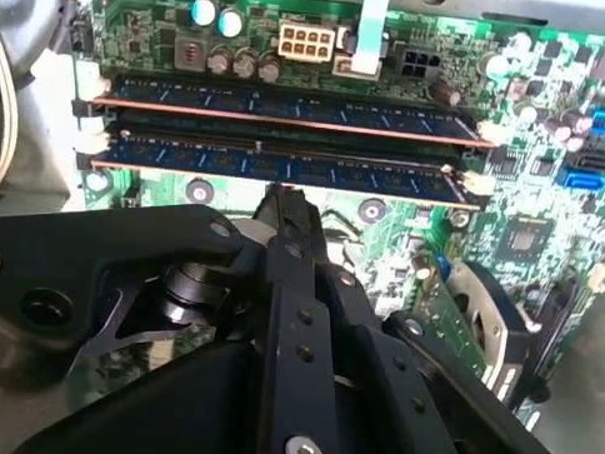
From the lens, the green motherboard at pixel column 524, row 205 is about 0.221 m away.
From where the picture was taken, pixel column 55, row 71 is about 0.184 m away.
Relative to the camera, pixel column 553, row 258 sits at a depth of 0.236 m.
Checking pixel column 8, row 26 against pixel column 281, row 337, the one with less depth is pixel column 281, row 337.
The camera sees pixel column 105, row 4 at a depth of 0.172 m.
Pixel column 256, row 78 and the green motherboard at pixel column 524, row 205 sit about 0.129 m from each other.
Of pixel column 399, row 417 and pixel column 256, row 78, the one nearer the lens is pixel column 399, row 417.
